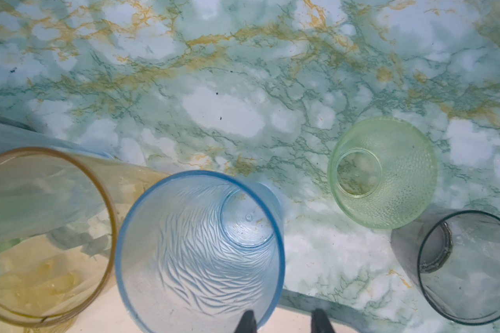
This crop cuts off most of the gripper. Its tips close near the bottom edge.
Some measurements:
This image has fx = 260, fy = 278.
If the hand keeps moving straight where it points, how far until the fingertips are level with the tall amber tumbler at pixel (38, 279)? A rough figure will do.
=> 2 inches
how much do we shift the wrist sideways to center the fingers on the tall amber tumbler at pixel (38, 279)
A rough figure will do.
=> Left 6 inches
